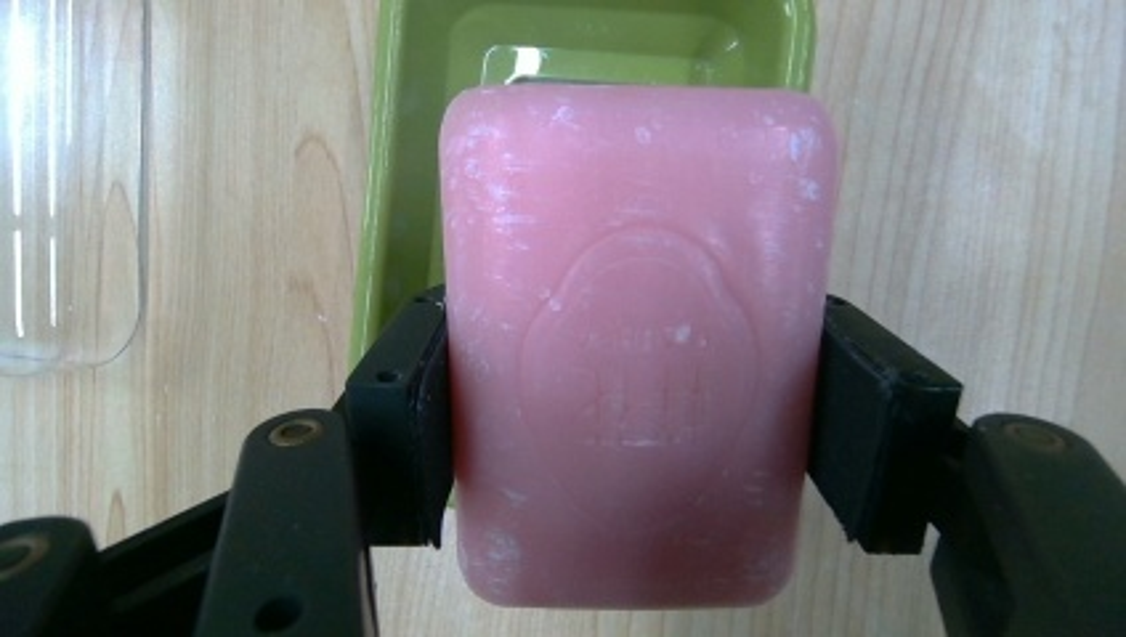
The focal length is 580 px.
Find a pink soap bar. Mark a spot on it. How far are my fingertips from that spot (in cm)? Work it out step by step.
Where the fingertips would meet: pixel (615, 351), depth ≈ 11.2 cm
Pink soap bar: pixel (638, 197), depth ≈ 7.3 cm
Forward = object depth − fingertip depth = 7.3 − 11.2 = -3.9 cm
Right of the fingertips ≈ -0.1 cm
Down from the fingertips ≈ -2.2 cm
Straight-line distance = √(forward² + right² + down²) = √((-3.9)² + (-0.1)² + (-2.2)²) = 4.5 cm
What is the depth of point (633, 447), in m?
0.080
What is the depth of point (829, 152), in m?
0.072
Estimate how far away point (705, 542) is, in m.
0.084
